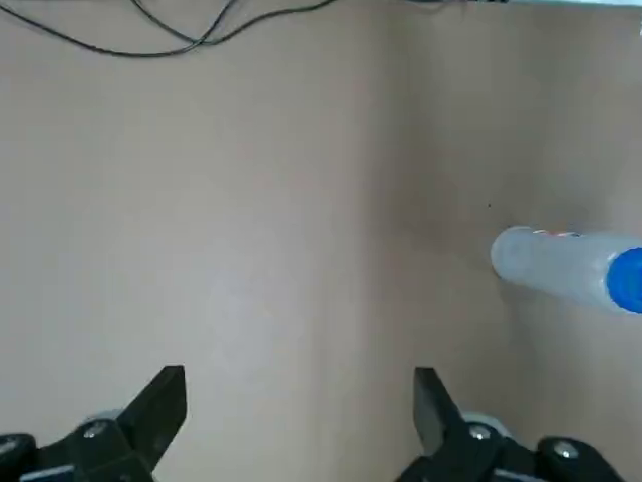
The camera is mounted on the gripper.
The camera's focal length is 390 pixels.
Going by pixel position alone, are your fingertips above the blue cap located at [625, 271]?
No.
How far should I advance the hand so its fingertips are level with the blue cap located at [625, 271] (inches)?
About 8.8 inches, forward only.
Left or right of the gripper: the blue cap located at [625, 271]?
The blue cap located at [625, 271]? right.
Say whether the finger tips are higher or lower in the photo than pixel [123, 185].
In the photo, the finger tips appear lower than pixel [123, 185].
